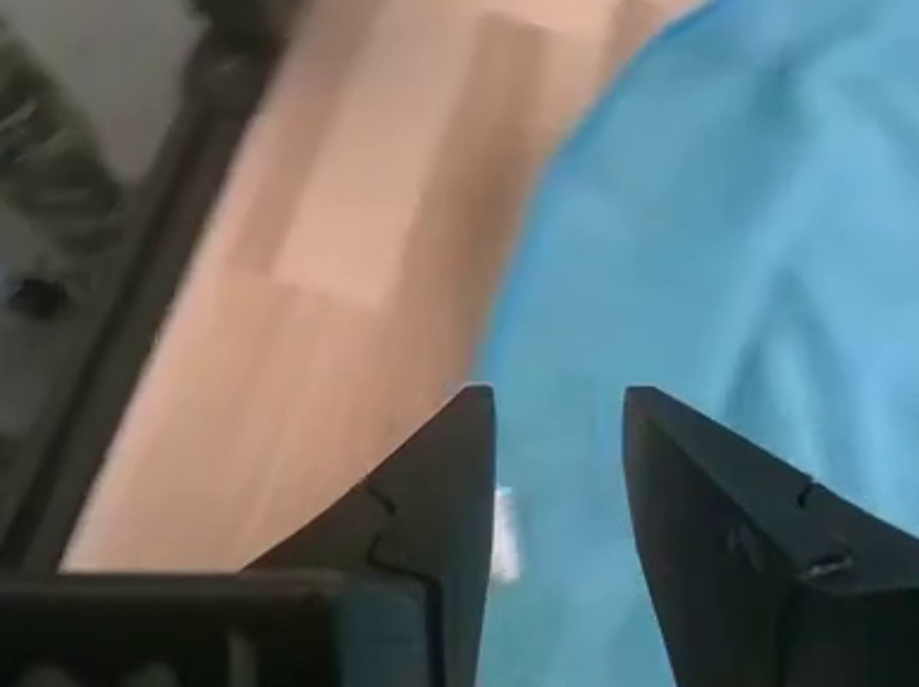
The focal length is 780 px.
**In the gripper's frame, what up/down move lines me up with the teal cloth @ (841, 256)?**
Down by 0.9 in.

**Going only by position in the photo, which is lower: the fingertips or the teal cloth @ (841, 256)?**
The fingertips.

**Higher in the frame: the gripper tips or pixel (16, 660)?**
The gripper tips.

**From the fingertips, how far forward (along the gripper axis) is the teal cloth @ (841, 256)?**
Around 5.3 in.

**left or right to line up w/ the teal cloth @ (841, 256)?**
Right.

